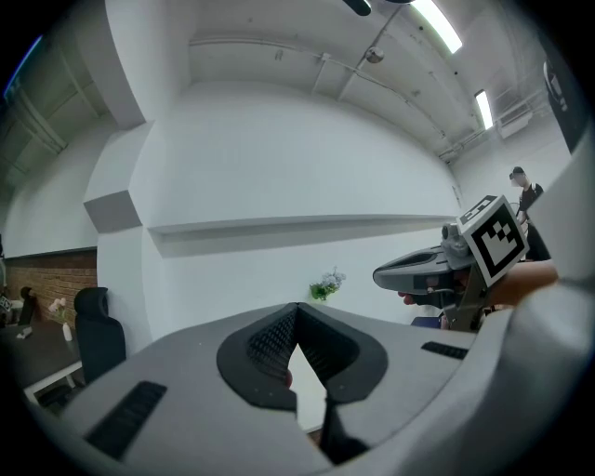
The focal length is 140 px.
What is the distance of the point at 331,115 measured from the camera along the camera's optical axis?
1.050 meters

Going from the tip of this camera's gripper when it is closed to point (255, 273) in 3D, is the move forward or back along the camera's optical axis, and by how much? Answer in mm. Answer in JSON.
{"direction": "forward", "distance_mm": 651}

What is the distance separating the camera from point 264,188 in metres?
0.710

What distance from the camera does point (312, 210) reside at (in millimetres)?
756

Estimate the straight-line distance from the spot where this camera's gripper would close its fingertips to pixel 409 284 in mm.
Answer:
132

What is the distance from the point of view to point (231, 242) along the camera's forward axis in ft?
2.490

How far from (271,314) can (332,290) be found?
69.2cm

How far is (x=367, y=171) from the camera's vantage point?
3.182 ft

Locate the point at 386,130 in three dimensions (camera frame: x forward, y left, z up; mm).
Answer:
(1304, -1093, 1286)

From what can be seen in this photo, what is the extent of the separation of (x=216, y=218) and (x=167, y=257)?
0.414 metres

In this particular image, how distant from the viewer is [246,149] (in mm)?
737

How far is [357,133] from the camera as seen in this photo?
42.62 inches

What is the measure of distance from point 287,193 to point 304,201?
0.327ft

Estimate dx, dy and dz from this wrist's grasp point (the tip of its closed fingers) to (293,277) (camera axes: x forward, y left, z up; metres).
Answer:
(0.705, 0.029, -0.197)

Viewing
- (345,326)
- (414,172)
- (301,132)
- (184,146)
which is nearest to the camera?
(345,326)

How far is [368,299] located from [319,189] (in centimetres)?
86.1

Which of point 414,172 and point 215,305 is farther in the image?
point 414,172

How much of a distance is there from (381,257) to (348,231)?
15.00 inches

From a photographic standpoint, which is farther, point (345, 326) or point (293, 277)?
point (293, 277)

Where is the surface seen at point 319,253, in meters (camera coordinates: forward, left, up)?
(0.895, -0.146, -0.115)

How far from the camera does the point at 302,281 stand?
82.6 centimetres

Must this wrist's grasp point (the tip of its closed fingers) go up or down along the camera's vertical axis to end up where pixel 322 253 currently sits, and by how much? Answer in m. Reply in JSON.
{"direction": "down", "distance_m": 0.062}

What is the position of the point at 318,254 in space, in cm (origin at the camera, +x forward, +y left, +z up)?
(89.2, -13.9, -12.0)

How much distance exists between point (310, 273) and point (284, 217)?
38.9cm

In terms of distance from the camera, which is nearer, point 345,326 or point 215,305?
point 345,326

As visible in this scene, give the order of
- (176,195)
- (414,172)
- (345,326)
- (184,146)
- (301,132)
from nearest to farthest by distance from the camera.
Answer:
1. (345,326)
2. (176,195)
3. (184,146)
4. (301,132)
5. (414,172)

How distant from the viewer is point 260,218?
26.64 inches
